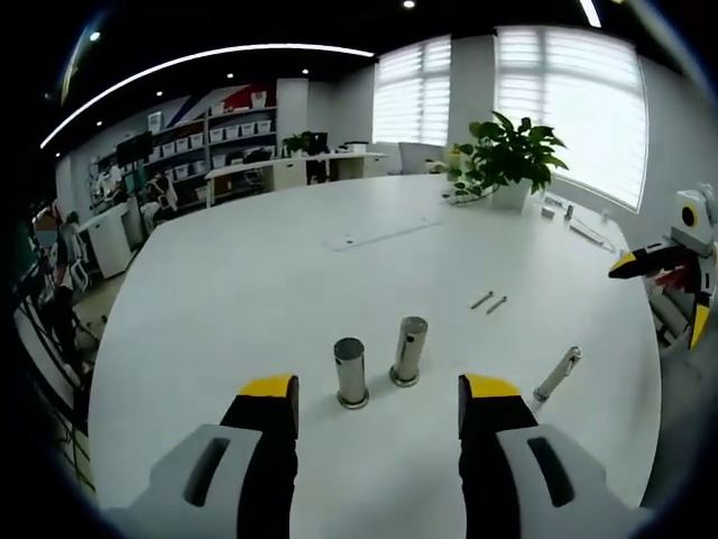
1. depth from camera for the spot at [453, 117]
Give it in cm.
234.6 centimetres
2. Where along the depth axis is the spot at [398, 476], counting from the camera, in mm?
119 millimetres
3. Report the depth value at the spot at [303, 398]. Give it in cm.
17.2 centimetres
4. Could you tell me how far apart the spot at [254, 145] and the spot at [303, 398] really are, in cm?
512.7 centimetres
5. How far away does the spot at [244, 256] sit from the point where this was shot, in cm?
37.6 centimetres
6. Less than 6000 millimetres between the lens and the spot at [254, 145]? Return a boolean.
true
